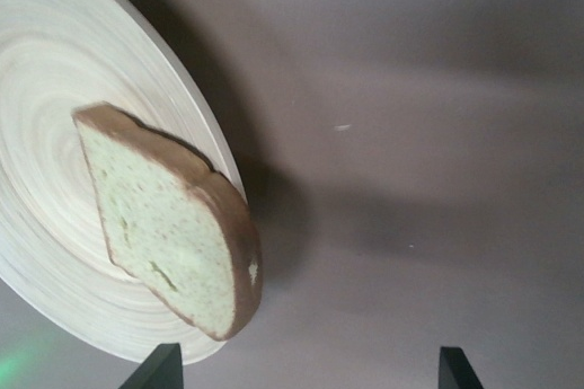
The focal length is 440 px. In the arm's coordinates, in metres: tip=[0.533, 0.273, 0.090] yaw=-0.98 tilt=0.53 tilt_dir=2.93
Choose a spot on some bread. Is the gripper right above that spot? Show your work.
Bread: pixel (178, 230)
Spot straight below the gripper: (389, 230)
Error right in the image ≈ -0.101 m
Error up in the image ≈ 0.007 m
Image right, in the arm's axes = (cos(yaw), sin(yaw)) = (cos(-0.98), sin(-0.98)) = (0.557, -0.830)
Image up, in the arm's axes = (-sin(yaw), cos(yaw)) = (0.830, 0.557)
Move = error right × image right + error up × image up = -0.101 × (0.557, -0.830) + 0.007 × (0.830, 0.557) = (-0.050, 0.088) m
Goal = tip + move = (0.533, 0.273) + (-0.050, 0.088) = (0.483, 0.361) m
Distance to move = √((-0.050)² + 0.088²) = 0.101 m
Lined up (within 0.02 m)? 0.101 ≥ 0.02, so no
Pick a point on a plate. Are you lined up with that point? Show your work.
Plate: pixel (65, 44)
Spot straight below the gripper: (389, 230)
Error right in the image ≈ -0.189 m
Error up in the image ≈ 0.095 m
Image right, in the arm's axes = (cos(yaw), sin(yaw)) = (cos(-0.98), sin(-0.98)) = (0.557, -0.830)
Image up, in the arm's axes = (-sin(yaw), cos(yaw)) = (0.830, 0.557)
Move = error right × image right + error up × image up = -0.189 × (0.557, -0.830) + 0.095 × (0.830, 0.557) = (-0.026, 0.210) m
Goal = tip + move = (0.533, 0.273) + (-0.026, 0.210) = (0.507, 0.483) m
Distance to move = √((-0.026)² + 0.210²) = 0.212 m
Lined up (within 0.02 m)? 0.212 ≥ 0.02, so no
